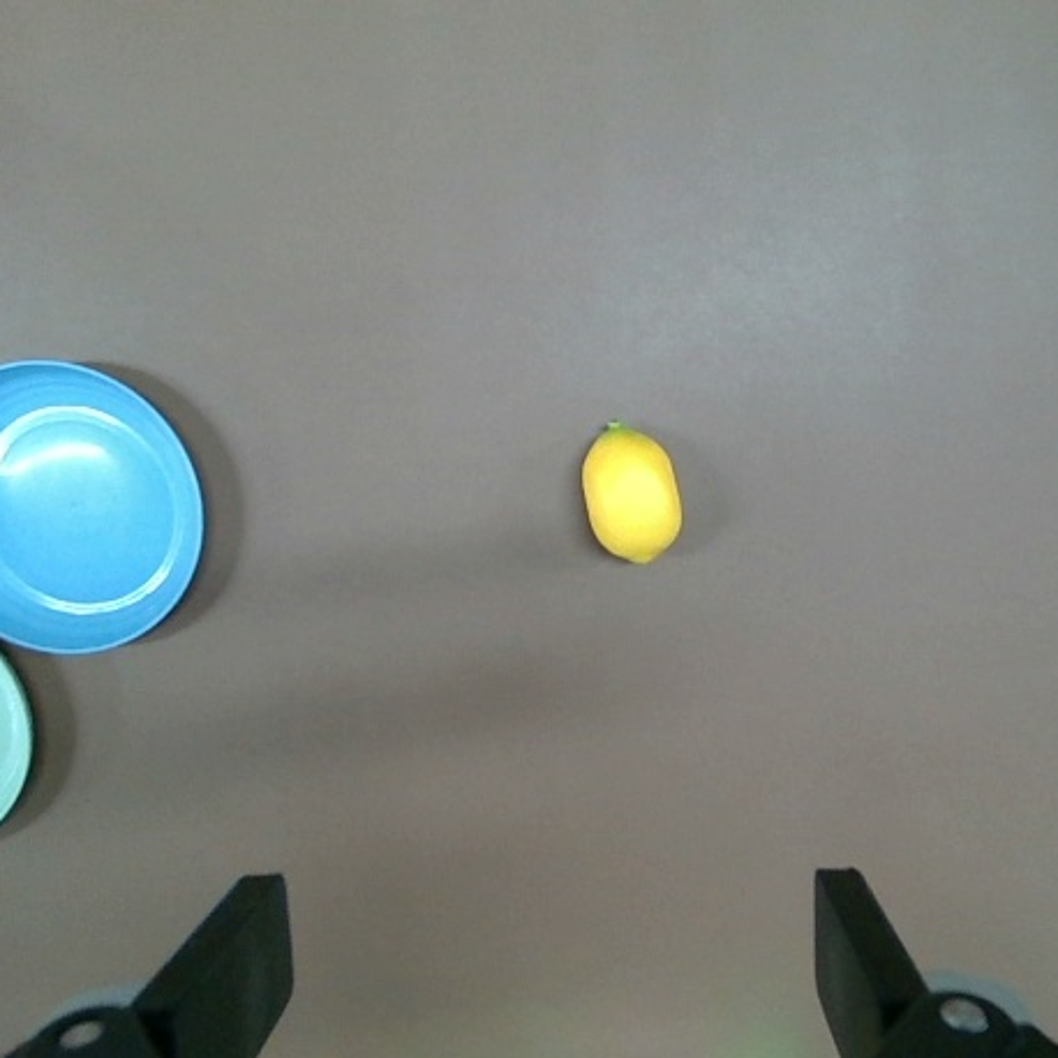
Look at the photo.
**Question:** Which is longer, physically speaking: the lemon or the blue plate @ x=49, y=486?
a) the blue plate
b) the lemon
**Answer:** a)

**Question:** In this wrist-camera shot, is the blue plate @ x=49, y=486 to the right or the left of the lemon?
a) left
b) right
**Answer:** a)

